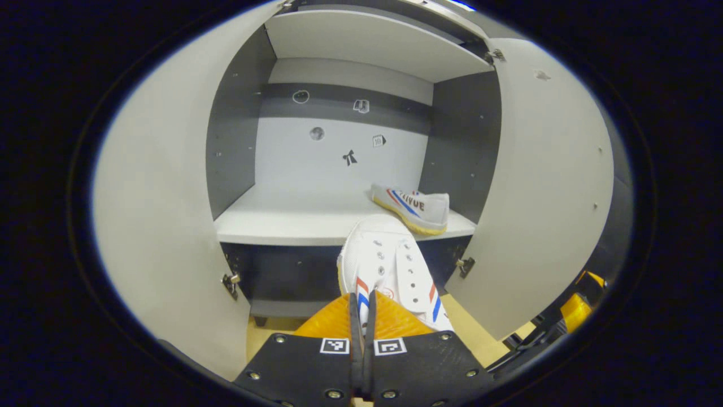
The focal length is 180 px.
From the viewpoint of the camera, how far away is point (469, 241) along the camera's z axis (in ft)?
1.210

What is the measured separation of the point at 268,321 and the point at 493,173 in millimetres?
656

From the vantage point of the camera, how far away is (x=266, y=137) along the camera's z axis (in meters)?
0.437

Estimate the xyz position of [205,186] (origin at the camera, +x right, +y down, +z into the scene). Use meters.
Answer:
(-0.221, -0.033, 0.186)

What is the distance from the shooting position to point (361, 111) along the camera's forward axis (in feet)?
1.544

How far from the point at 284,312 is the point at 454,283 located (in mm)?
411

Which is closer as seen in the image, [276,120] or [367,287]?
[367,287]

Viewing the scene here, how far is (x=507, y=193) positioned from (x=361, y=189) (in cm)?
41.6

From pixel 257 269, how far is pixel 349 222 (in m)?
0.276

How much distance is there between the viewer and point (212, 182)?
9.07 inches

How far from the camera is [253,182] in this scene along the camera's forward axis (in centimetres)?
46.8

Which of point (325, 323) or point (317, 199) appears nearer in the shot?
point (325, 323)

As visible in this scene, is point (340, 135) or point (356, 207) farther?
point (340, 135)

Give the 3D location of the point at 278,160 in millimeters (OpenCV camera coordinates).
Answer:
(-240, -152, 475)

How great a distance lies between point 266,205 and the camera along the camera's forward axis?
0.346 m

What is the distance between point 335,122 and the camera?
470 mm

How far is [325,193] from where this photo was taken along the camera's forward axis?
480mm
